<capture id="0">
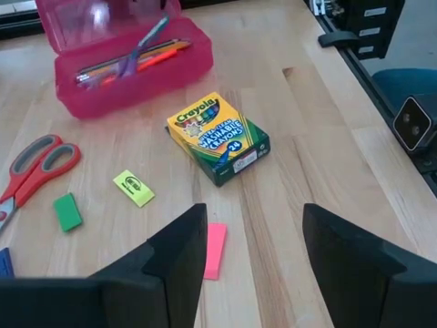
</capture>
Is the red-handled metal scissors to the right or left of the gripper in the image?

Left.

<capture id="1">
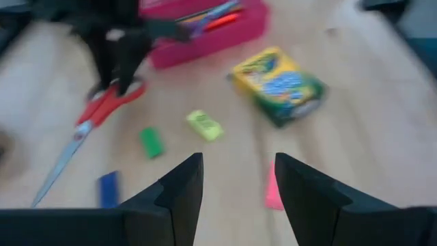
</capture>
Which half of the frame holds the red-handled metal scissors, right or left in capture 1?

Left.

